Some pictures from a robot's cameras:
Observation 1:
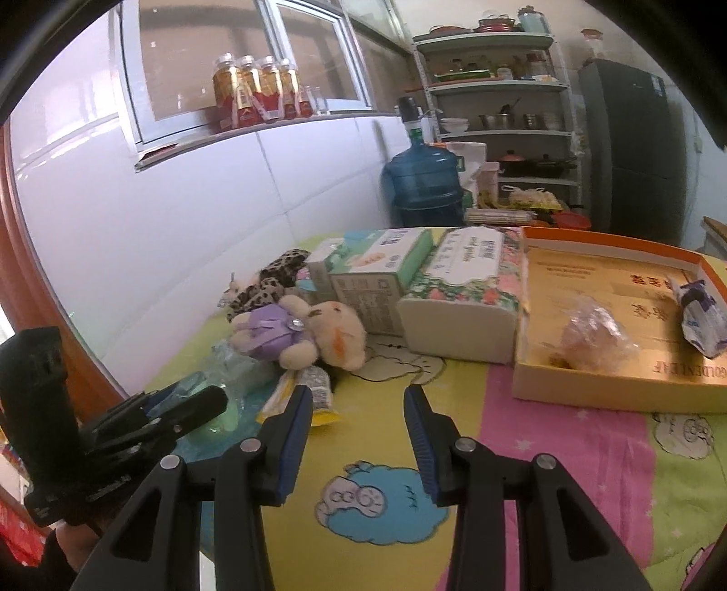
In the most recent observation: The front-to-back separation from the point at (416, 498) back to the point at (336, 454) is 1.5 in.
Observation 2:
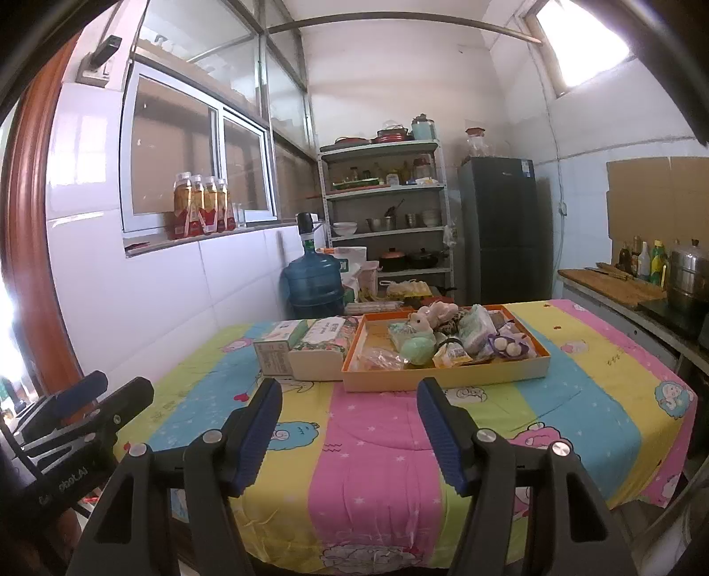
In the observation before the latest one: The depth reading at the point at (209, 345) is 12.9 in.
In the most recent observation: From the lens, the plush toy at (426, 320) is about 16.6 in away.
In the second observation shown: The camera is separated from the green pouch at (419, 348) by 15.1 in.
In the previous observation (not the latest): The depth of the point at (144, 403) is 6.1 in.
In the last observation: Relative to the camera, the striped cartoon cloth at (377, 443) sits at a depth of 10.6 in.
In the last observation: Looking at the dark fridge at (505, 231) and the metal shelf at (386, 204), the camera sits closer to the dark fridge.
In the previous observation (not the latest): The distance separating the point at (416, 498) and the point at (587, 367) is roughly 5.3 in.
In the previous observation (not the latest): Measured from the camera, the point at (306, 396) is 4.4 in away.
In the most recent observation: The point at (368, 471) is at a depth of 9.2 in.
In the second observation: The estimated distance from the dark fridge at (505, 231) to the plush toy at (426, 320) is 73.4 in.
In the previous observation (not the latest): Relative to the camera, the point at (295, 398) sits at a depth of 4.2 in.
